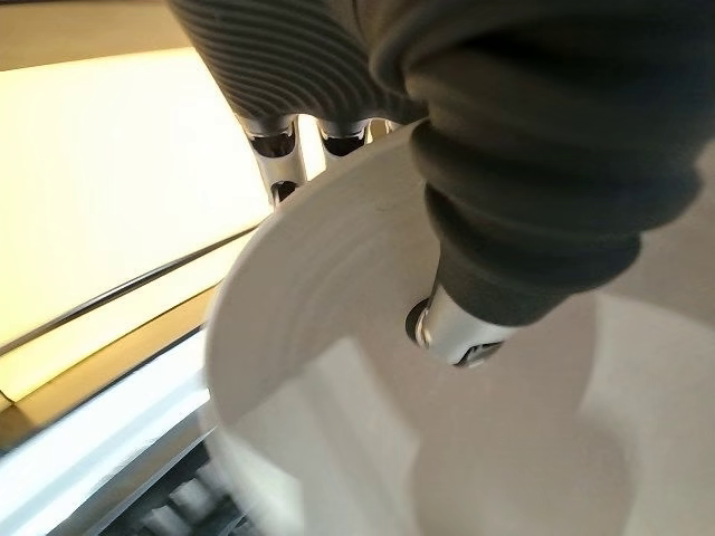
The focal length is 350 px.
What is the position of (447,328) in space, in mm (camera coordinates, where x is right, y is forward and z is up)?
(23, 98, -11)

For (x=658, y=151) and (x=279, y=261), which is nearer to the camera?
(x=658, y=151)

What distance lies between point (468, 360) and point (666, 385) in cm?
10.7

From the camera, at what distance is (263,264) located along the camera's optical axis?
0.394 ft

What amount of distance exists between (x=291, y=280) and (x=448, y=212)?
72 millimetres

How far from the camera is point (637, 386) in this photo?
0.500 feet

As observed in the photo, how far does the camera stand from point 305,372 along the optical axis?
15.4 cm

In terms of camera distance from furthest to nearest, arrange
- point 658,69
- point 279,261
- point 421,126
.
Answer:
point 279,261 → point 421,126 → point 658,69

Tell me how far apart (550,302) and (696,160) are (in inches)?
1.34

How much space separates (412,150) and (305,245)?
58mm

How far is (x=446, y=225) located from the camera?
0.07 meters

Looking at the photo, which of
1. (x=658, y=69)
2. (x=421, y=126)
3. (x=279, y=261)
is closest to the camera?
(x=658, y=69)

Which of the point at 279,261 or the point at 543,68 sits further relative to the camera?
the point at 279,261

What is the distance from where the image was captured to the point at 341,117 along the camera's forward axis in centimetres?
9.7

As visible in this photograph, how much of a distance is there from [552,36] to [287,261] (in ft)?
0.32

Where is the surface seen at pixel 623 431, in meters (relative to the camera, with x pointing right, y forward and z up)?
(0.114, 0.154, -0.063)

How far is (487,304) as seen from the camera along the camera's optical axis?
79 millimetres

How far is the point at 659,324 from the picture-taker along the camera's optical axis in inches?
5.91

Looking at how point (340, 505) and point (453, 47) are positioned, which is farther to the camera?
point (340, 505)

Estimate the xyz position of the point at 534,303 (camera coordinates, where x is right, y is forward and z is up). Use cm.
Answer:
(3.7, 7.6, -0.3)

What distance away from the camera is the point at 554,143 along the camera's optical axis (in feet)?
0.17

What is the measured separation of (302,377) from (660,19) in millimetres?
148

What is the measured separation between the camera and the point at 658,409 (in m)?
0.15
